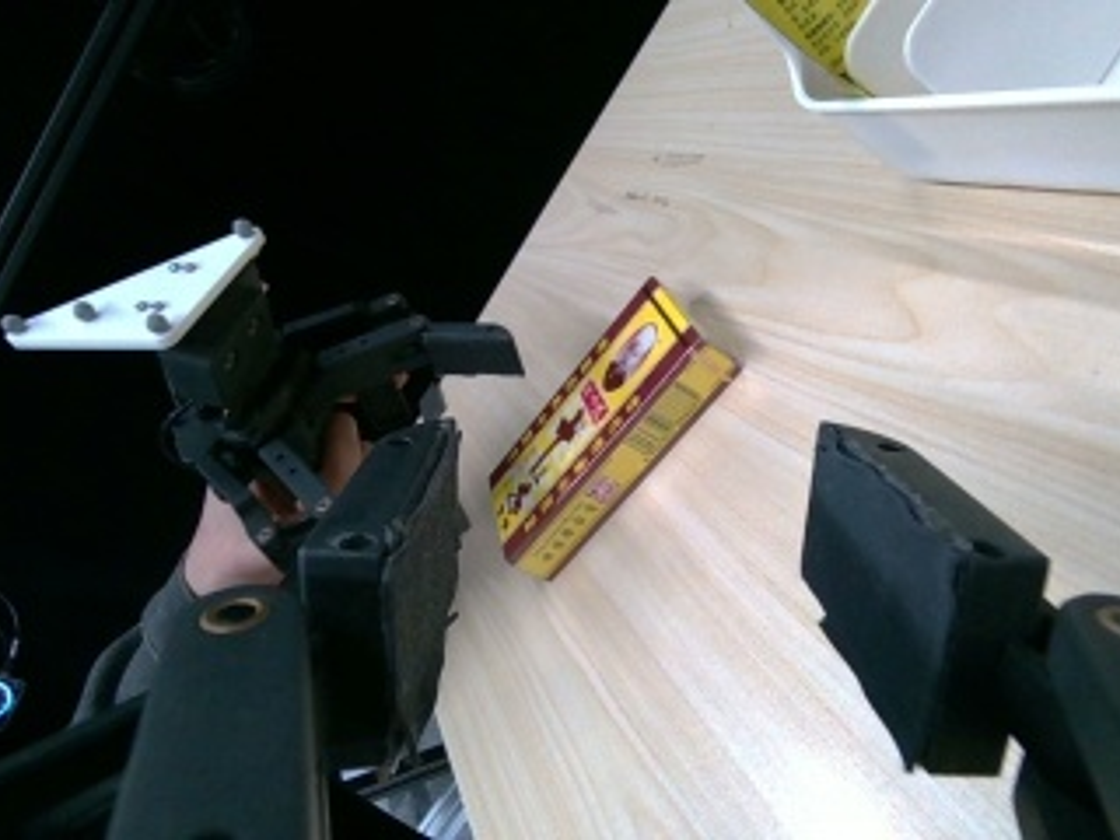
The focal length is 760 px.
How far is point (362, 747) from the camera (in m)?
0.074
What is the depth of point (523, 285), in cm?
49.6
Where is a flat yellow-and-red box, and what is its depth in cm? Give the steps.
Pixel: (614, 428)
Opposite edges: (500, 539), (693, 326)
Size in pixels = √((693 - 500)² + (539 - 326)²) = 287 px
Physical size ≈ 11.9 cm
Depth = focal length × physical size / size in pixels = 760 × 11.9 / 287 = 31.5 cm
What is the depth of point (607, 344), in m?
0.323
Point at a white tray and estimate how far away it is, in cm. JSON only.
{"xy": [1044, 134], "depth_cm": 17.2}
